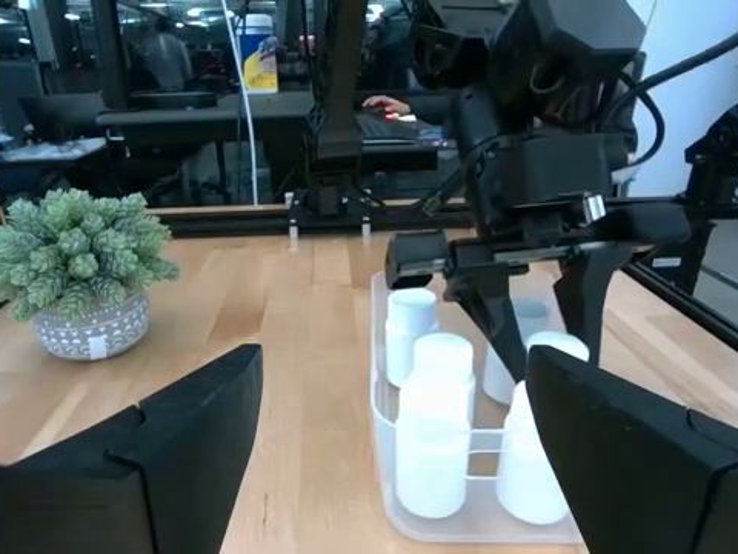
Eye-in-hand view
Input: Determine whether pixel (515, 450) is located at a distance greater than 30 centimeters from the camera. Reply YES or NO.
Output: NO
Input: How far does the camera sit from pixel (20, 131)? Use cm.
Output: From the lens, pixel (20, 131) is about 231.0 centimeters away.
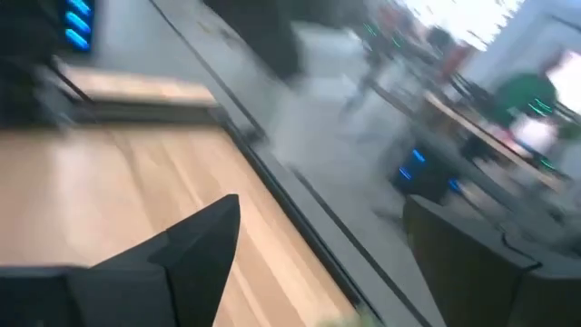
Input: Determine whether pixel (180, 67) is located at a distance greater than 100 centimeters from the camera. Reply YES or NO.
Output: YES
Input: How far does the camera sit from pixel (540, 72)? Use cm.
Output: From the lens, pixel (540, 72) is about 269.6 centimeters away.
